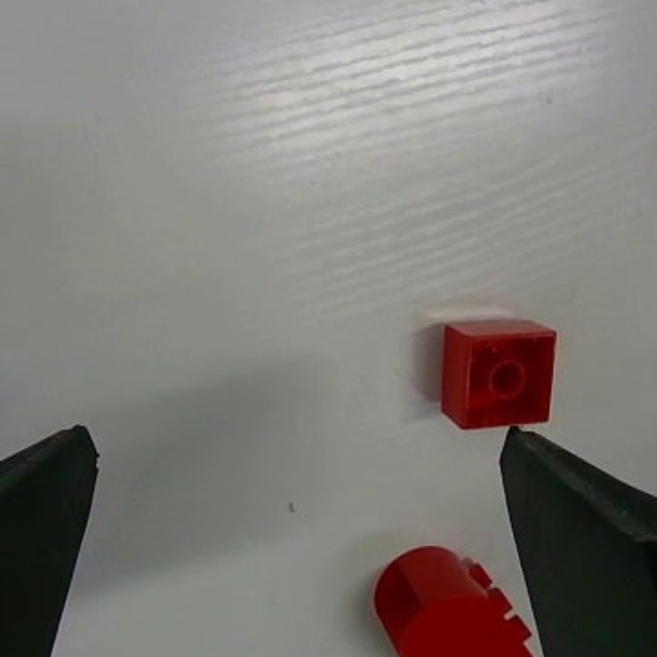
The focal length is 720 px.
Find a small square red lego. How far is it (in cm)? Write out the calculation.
Position in the image: (495, 361)
Opposite edges: (443, 373), (552, 373)
Size in pixels = 552 - 443 = 109 px
True size ≈ 3.6 cm
Depth = focal length × true size / size in pixels = 720 × 3.6 / 109 = 23.8 cm
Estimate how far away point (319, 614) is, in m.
0.264
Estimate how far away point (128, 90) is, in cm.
20.2
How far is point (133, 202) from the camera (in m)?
0.210
